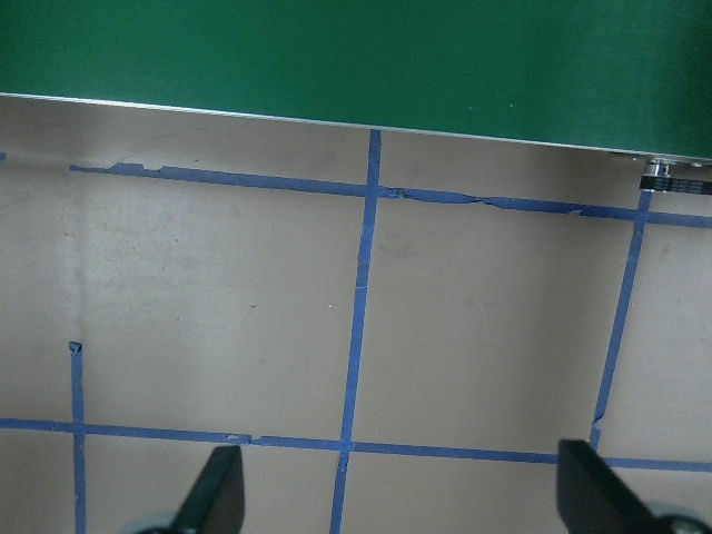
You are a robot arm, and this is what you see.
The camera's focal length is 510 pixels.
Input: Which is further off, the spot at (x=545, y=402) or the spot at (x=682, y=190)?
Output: The spot at (x=545, y=402)
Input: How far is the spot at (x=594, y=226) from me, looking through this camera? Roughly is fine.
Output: 0.45 m
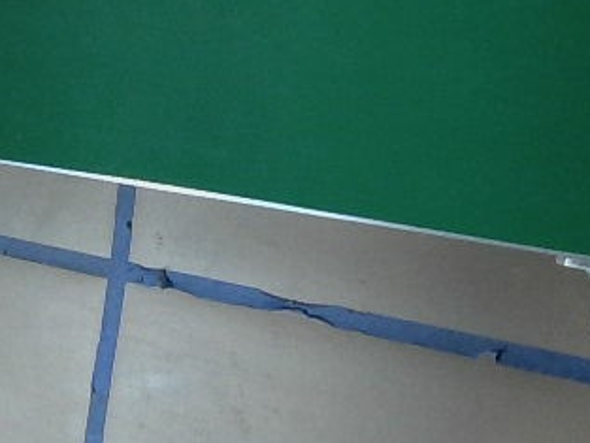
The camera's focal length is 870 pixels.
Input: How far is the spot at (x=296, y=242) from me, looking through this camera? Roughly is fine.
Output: 0.40 m
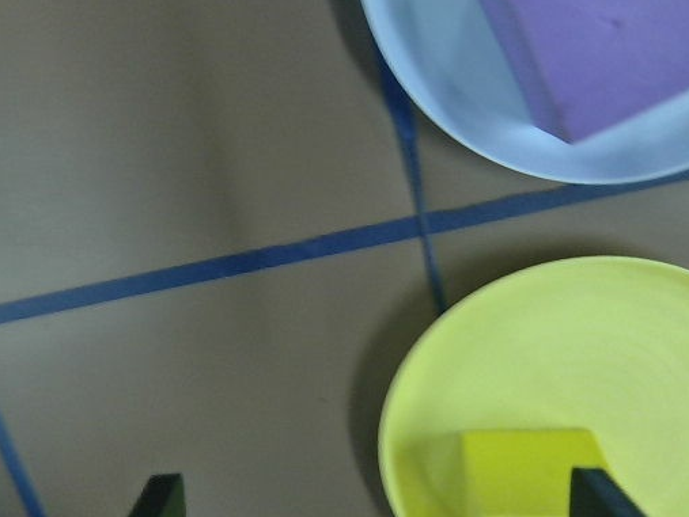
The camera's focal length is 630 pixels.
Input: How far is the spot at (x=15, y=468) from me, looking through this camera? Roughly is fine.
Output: 0.36 m
